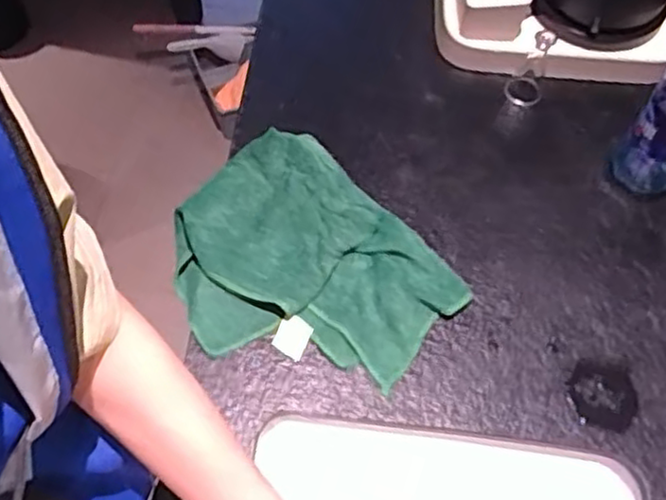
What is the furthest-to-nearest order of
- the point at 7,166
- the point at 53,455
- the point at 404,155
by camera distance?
the point at 404,155
the point at 53,455
the point at 7,166

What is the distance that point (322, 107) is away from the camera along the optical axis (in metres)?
0.74

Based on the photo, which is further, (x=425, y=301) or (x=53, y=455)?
(x=425, y=301)

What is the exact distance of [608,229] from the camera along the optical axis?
69.1 cm

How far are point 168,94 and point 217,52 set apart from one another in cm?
17.6

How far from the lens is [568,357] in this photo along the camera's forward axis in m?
0.62

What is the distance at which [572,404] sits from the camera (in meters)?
0.60

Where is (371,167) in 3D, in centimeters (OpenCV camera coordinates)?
(3.8, -8.4, 70.3)

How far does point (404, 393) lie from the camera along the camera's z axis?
585 millimetres

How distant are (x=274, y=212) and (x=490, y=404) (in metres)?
0.25

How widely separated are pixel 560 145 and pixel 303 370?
37.9 centimetres

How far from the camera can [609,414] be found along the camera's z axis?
23.38 inches

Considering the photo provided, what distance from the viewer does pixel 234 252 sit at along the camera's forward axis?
621mm

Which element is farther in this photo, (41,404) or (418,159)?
(418,159)

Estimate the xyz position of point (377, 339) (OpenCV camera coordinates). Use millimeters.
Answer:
(39, 78, 607)

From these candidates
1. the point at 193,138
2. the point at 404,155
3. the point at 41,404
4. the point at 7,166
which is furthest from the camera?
the point at 193,138

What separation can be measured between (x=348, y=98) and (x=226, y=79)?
1.08 metres

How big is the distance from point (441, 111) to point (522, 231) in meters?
0.17

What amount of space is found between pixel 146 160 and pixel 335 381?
0.96 meters

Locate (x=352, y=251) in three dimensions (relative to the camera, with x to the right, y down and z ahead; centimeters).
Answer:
(1.7, 0.1, 63.1)

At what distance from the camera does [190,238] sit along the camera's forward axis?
0.64m

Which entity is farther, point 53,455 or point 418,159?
point 418,159

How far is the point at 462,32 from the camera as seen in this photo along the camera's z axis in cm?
76.4
